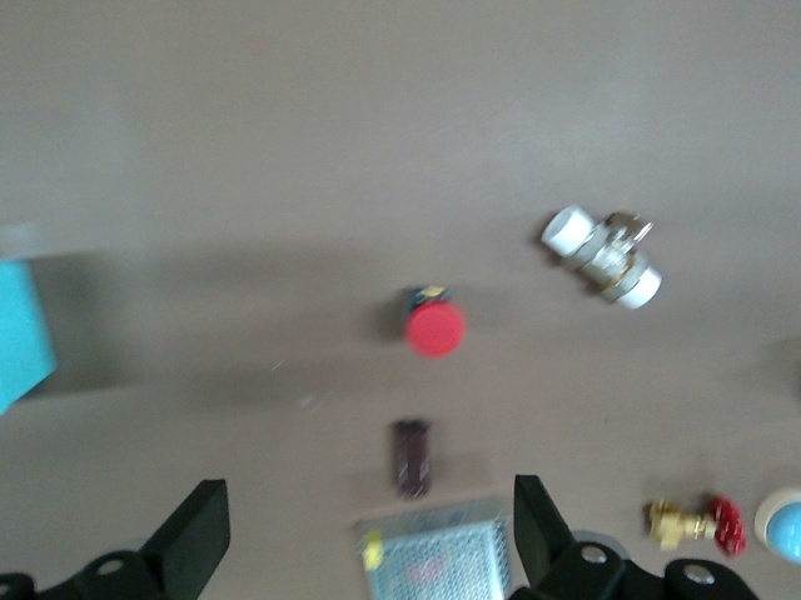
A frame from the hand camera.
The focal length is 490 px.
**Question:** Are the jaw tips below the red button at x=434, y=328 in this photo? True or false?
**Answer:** True.

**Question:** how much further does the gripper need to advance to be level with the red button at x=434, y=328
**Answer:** That'd be 168 mm.

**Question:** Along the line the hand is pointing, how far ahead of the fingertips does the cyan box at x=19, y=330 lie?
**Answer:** About 186 mm.

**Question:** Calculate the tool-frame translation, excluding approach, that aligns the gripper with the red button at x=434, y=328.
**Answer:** Move 31 mm to the right and 32 mm up.

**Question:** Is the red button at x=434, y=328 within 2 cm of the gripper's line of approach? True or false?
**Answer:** false

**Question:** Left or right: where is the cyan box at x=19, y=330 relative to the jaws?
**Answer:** Confirmed: left.

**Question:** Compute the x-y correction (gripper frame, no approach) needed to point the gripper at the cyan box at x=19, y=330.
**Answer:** The in-plane displacement from the gripper axis to the cyan box at x=19, y=330 amounts to 269 mm to the left and 28 mm up.

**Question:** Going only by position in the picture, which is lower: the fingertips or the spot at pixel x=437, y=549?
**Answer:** In the picture, the spot at pixel x=437, y=549 appears lower than the fingertips.

